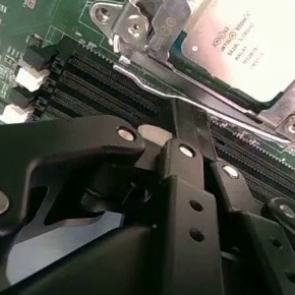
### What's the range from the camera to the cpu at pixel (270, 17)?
13 centimetres.

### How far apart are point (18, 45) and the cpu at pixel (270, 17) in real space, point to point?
10 centimetres.

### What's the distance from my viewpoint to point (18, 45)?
16 centimetres.

